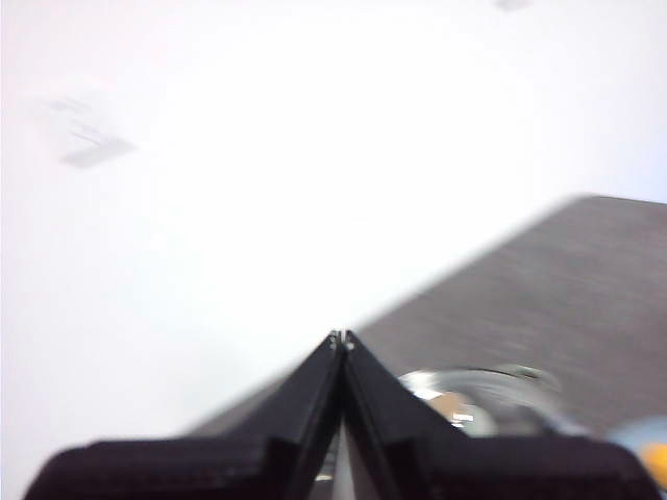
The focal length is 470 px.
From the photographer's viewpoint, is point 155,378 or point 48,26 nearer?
point 48,26

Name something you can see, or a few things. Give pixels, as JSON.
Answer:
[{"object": "lid", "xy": [479, 396]}]

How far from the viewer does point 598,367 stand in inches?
25.87

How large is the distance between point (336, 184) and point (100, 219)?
1.289 feet

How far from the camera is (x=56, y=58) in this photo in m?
0.612

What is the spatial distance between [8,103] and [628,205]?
1122mm

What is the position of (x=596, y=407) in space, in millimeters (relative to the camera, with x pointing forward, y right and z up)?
(599, 321, -198)

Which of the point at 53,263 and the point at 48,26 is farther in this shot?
the point at 53,263

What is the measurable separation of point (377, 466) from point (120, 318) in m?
0.759

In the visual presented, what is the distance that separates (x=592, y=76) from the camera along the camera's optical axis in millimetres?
1120

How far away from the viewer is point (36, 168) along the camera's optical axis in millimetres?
639

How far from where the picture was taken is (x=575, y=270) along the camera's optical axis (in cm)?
87.1

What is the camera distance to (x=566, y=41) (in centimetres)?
104.6

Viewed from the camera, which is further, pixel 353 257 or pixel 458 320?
pixel 353 257

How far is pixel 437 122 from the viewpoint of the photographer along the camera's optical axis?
94.0 cm

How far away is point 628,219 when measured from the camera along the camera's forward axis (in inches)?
38.22

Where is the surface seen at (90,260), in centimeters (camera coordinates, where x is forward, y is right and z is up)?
(70.4, -37.2, -1.5)

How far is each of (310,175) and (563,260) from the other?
0.510m
